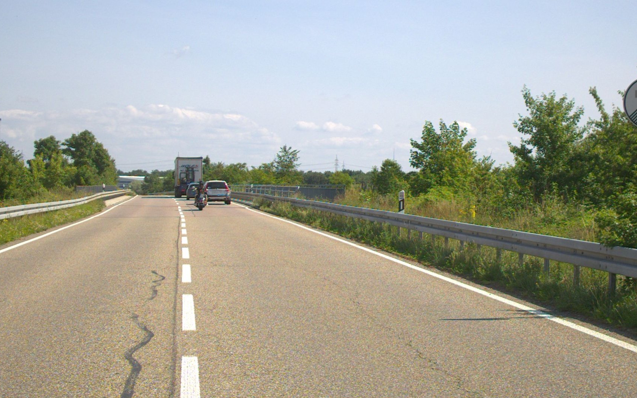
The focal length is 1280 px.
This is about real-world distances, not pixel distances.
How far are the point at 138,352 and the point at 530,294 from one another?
6837 mm

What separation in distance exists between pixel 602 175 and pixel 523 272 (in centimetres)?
2361

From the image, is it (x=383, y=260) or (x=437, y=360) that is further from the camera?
(x=383, y=260)

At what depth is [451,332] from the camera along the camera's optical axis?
12745 mm

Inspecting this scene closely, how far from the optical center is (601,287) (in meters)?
15.1

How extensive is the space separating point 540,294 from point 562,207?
57.7 ft

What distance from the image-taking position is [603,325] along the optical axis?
13167 mm

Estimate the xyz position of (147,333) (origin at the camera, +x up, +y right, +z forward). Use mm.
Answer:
(-1320, -1686, 12591)

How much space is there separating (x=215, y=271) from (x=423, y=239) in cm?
645

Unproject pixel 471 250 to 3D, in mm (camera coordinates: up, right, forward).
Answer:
(-860, 2538, 21226)

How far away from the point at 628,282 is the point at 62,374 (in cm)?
716

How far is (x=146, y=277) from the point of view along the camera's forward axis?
19793 millimetres

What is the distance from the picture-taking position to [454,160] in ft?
188

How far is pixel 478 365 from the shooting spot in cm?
1049

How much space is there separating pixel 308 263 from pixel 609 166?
1804 cm

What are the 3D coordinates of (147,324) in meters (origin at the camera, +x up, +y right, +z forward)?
(-1.30, -1.78, 13.26)

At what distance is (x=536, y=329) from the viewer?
13.3 m

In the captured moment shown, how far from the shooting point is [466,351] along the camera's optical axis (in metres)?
11.4

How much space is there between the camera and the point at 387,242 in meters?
28.4

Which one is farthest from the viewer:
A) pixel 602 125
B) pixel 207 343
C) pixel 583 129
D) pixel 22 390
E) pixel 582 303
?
pixel 583 129

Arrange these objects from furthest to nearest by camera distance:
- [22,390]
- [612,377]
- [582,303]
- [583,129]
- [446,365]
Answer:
[583,129]
[582,303]
[446,365]
[612,377]
[22,390]

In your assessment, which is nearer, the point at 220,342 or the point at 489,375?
the point at 489,375

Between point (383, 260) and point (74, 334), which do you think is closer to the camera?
point (74, 334)
